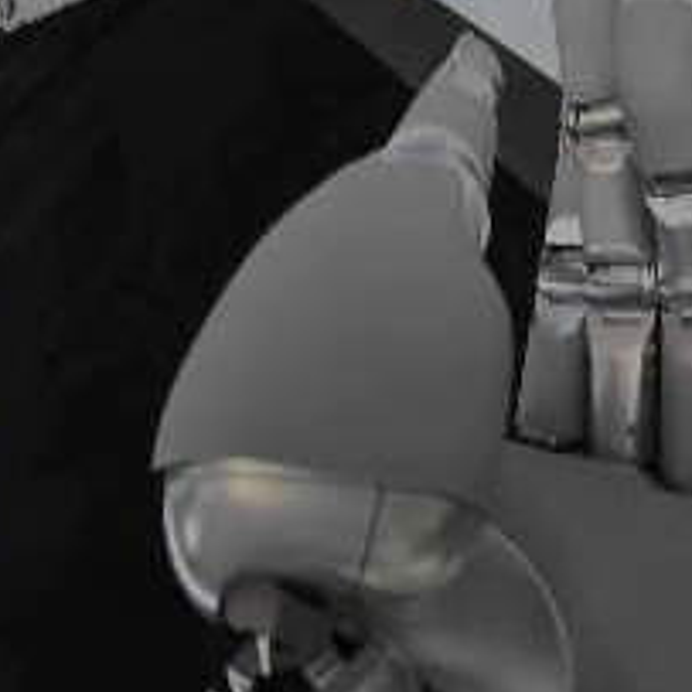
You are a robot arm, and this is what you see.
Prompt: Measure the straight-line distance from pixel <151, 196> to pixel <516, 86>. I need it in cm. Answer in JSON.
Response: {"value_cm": 89.0}

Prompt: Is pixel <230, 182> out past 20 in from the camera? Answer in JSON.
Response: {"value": true}

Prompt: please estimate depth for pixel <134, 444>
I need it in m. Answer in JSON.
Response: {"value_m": 0.828}

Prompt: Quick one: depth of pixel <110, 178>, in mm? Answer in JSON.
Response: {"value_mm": 989}

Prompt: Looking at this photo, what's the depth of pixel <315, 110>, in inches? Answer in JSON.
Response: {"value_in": 36.4}

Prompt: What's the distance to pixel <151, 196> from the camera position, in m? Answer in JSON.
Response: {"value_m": 0.953}

